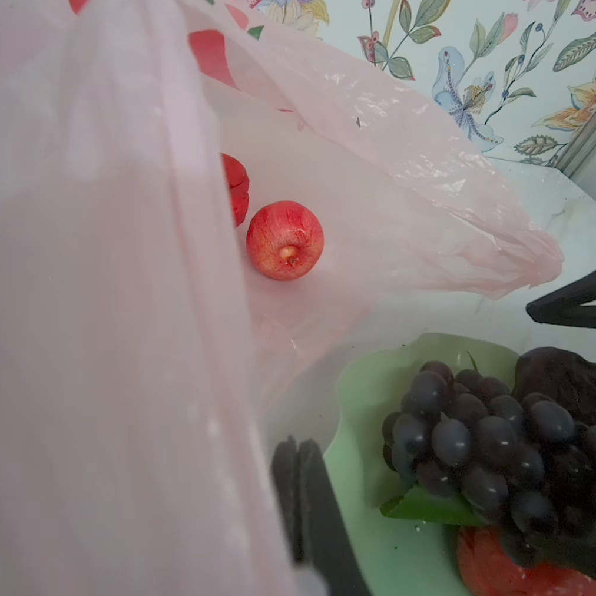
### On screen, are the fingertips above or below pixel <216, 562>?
above

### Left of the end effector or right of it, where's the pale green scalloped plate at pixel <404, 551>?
right

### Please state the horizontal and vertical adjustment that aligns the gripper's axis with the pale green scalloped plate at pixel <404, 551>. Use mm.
right by 57, then down by 141

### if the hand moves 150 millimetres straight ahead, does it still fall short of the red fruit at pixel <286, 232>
yes

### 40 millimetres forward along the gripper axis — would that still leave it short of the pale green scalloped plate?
yes

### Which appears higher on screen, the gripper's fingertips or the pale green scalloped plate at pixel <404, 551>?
the gripper's fingertips

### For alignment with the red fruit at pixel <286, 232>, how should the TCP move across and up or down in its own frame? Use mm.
left by 6, then down by 41

